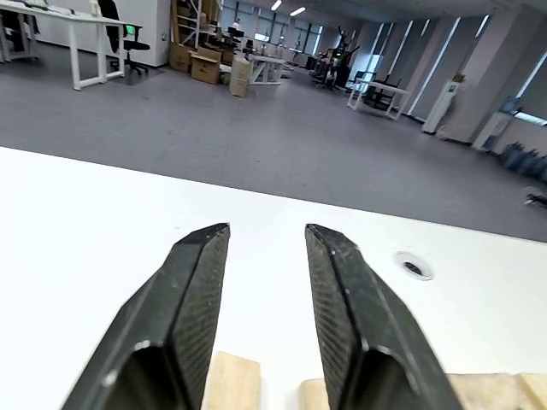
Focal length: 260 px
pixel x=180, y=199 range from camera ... 0.365 m
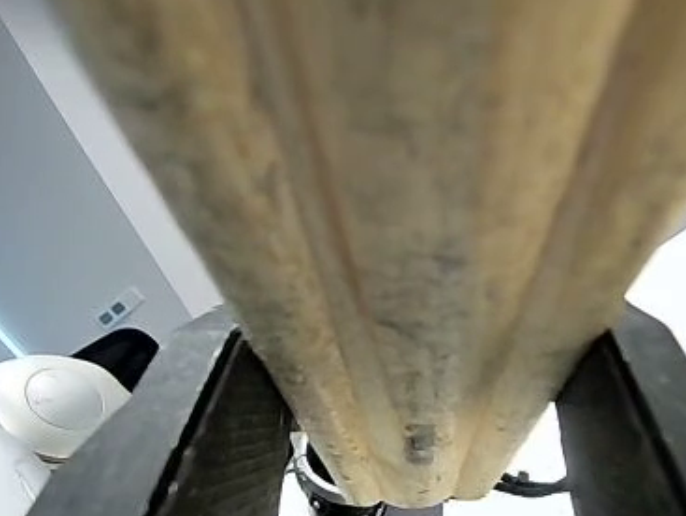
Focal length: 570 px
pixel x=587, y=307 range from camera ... 0.059 m
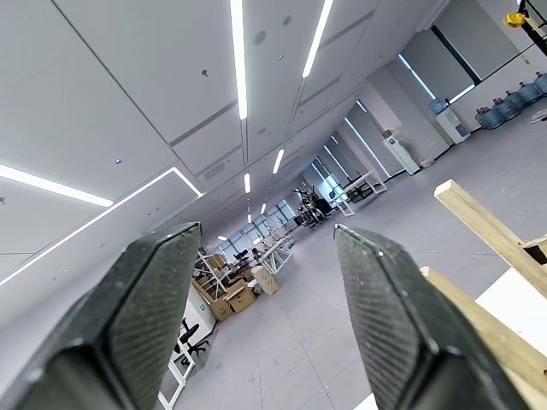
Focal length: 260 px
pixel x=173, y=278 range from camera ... 0.079 m
